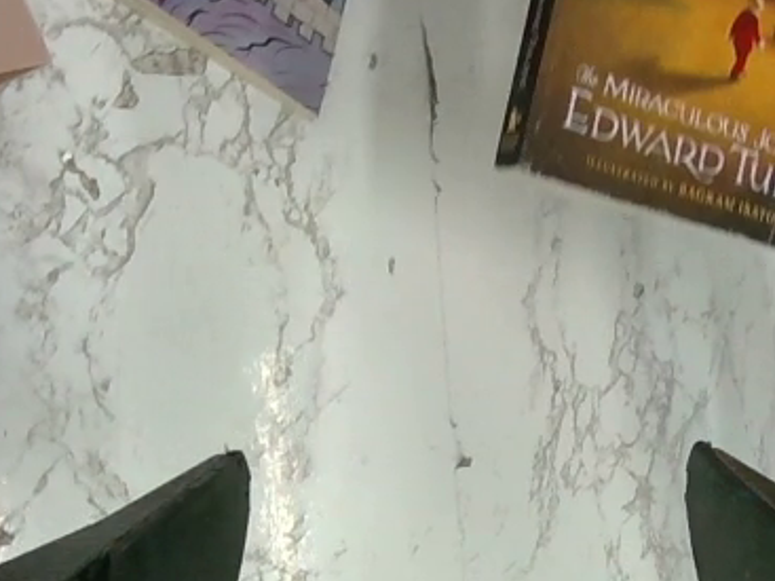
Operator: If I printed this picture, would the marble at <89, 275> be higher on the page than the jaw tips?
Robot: yes
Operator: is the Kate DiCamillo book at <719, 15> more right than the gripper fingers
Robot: yes
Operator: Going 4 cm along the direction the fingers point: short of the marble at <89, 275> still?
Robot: yes
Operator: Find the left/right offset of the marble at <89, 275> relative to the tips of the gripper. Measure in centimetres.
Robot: left 10.7 cm
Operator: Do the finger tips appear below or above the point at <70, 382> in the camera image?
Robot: below
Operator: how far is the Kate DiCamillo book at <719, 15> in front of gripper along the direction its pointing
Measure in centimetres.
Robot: 16.0 cm
